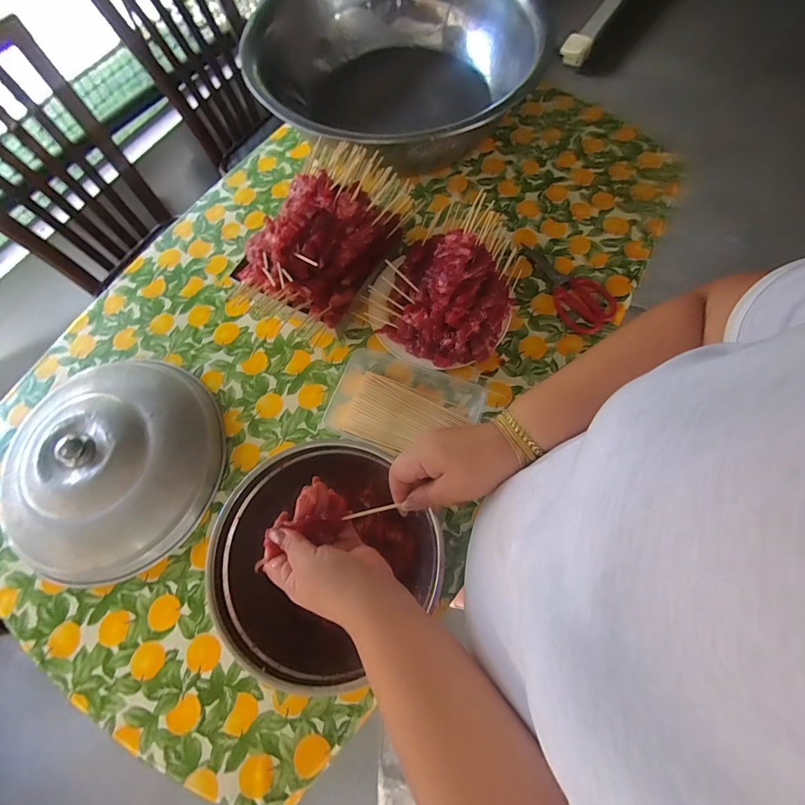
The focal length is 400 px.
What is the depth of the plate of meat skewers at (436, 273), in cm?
71.1
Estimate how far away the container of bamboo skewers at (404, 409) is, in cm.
67.3
